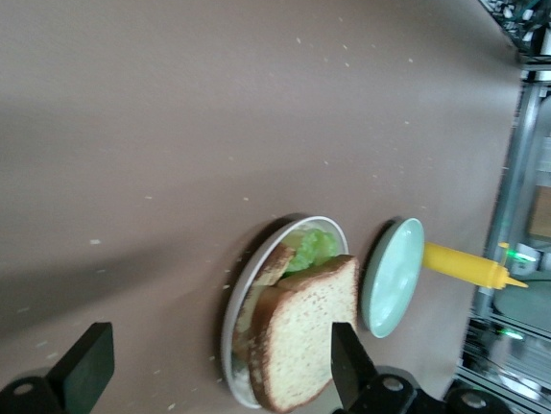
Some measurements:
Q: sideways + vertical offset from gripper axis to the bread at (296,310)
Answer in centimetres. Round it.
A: Move the gripper 5 centimetres right and 5 centimetres down.
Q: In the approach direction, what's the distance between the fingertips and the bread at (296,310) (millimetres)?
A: About 138 millimetres, forward only.
